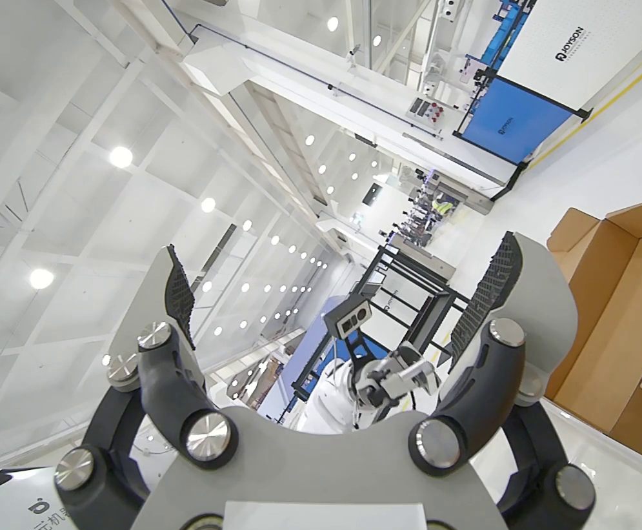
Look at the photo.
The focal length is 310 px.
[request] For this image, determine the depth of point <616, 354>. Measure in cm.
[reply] It's roughly 40.5cm from the lens.
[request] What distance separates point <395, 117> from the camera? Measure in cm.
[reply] That's 368.2cm.
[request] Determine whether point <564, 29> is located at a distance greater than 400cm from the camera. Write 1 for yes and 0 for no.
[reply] 0
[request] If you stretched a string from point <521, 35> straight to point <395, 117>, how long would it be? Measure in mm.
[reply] Around 1569mm, point to point.
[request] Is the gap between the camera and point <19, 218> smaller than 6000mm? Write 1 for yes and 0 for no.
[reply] 1
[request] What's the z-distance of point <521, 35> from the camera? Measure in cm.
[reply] It's 251.9cm away.
